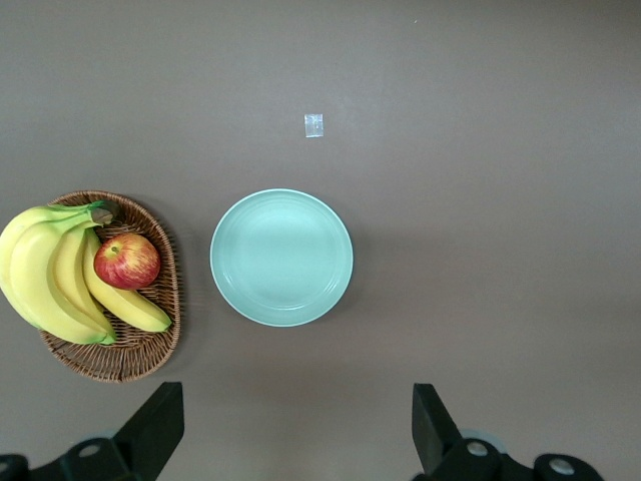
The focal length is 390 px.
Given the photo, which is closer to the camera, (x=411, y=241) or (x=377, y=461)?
(x=411, y=241)

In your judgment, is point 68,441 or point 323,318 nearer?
point 323,318

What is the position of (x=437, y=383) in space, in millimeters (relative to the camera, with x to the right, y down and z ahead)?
(178, 217, 605)

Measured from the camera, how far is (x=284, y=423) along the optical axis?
621 millimetres

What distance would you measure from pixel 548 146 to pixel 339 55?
0.311 metres

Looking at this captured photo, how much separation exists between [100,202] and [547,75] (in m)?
0.605

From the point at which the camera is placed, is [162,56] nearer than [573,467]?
No

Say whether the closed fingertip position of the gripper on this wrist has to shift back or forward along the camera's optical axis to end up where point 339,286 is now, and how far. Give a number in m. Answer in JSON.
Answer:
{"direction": "forward", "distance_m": 0.389}

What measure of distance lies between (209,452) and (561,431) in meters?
0.572

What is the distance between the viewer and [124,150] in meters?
0.533

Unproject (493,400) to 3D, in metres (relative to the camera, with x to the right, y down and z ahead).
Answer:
(0.269, 0.246, 0.611)

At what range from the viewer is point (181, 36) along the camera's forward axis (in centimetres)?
50.3

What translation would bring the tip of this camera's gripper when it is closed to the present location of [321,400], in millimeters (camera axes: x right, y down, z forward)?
(6, 183, 448)

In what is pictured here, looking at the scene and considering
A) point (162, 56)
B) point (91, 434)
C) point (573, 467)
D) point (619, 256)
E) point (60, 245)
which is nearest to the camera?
point (573, 467)

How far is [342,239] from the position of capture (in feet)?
1.780

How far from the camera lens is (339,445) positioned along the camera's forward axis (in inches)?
24.80

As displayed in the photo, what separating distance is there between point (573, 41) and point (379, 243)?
14.34 inches

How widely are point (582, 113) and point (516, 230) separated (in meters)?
0.177

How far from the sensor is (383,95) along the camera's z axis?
517mm

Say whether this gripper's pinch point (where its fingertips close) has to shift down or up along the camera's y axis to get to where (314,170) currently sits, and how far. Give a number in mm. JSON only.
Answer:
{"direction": "up", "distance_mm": 165}

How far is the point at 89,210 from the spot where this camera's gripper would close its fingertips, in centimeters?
41.8

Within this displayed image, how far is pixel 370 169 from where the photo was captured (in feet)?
1.765

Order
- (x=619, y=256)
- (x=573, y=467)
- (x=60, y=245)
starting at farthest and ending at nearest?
(x=619, y=256) → (x=60, y=245) → (x=573, y=467)

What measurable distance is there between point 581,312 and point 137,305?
0.646 meters

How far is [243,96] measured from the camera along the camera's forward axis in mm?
518

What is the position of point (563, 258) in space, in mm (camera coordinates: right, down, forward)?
(351, 19, 563)

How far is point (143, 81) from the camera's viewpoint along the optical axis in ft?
1.688
